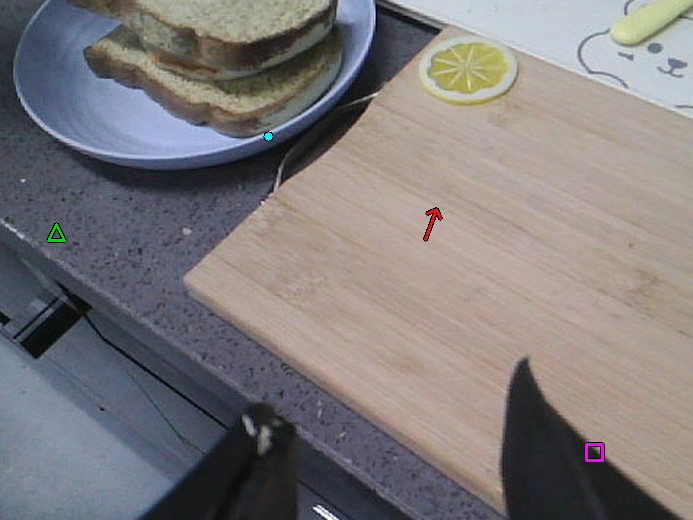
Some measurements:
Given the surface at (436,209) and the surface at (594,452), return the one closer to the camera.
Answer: It looks like the surface at (594,452) is nearer.
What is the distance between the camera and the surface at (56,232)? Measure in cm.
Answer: Looks like 40.2 cm.
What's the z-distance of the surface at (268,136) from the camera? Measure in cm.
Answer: Estimated at 38.9 cm.
